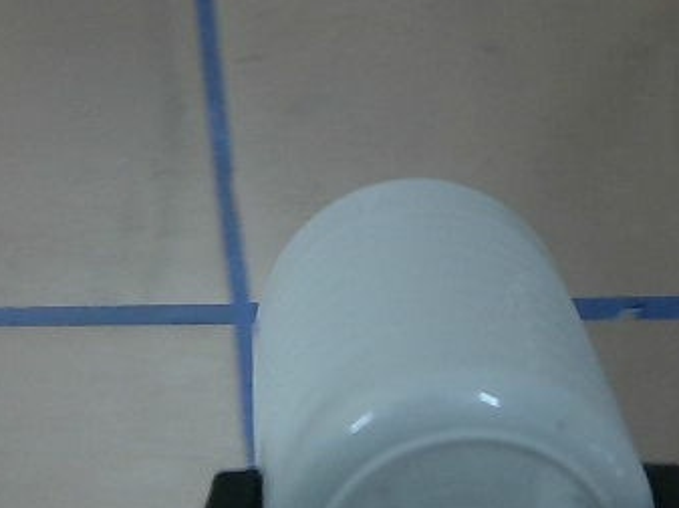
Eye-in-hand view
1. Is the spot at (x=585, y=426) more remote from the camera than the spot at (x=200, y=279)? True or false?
false
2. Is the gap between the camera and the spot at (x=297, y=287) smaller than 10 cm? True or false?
false
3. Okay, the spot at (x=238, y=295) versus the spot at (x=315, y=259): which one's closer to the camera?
the spot at (x=315, y=259)
